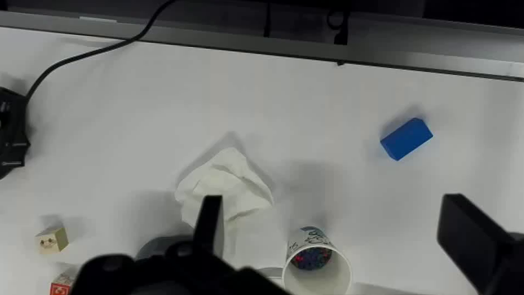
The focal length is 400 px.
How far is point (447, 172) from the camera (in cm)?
60.0
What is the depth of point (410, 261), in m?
0.625
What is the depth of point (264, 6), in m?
0.856
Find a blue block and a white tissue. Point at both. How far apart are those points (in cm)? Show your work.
Blue block: pixel (412, 134), depth ≈ 56.9 cm
White tissue: pixel (223, 178), depth ≈ 60.9 cm
Gap in the image plane ≈ 27.6 cm
Depth gap = 60.9 - 56.9 = 4.0 cm
Total distance = sqrt(gap in the image plane^2 + depth gap^2) = sqrt(27.6^2 + 4.0^2) = 27.9 cm
